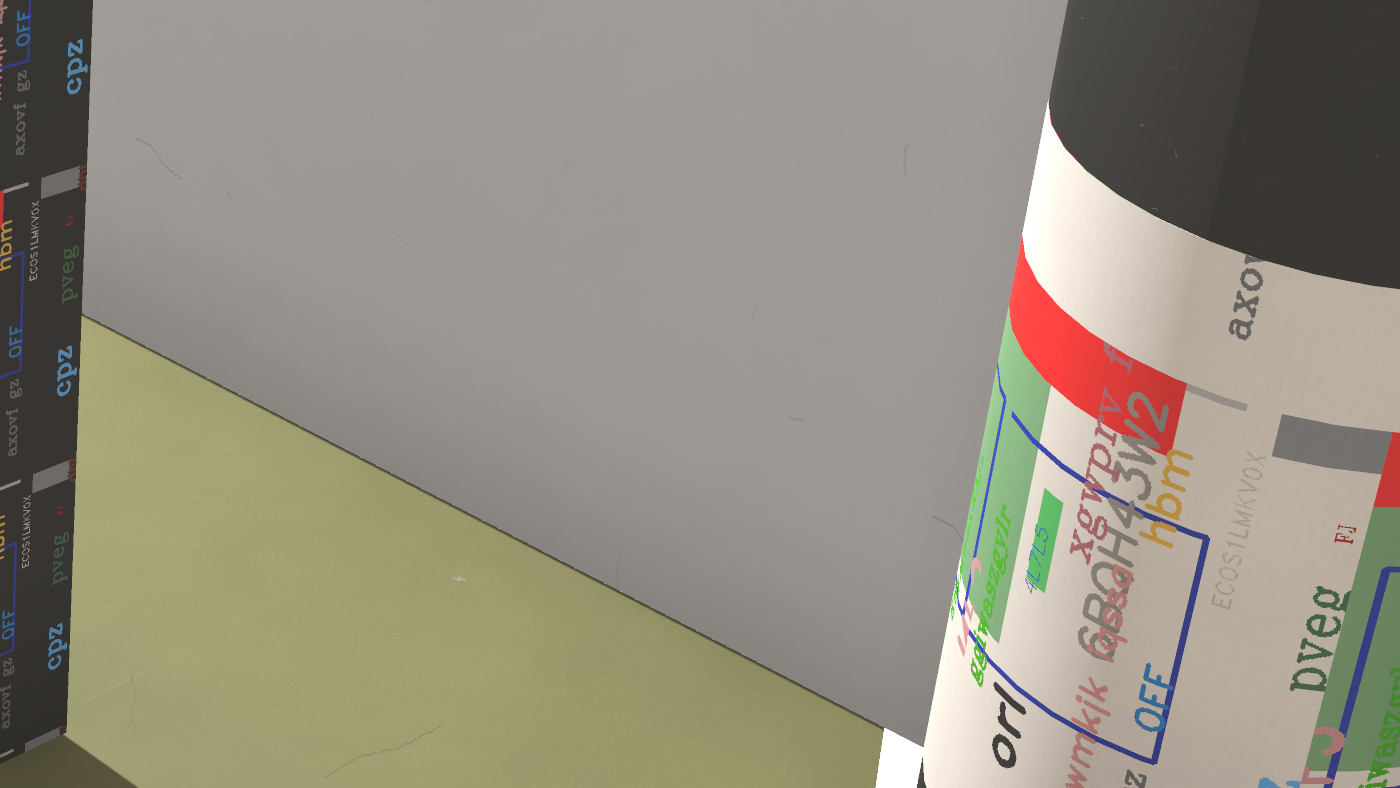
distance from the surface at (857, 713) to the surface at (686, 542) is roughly 46 millimeters
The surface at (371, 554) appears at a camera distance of 628 millimeters.
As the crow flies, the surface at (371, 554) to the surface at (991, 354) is 141 millimeters.
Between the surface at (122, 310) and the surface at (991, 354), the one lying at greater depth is the surface at (122, 310).
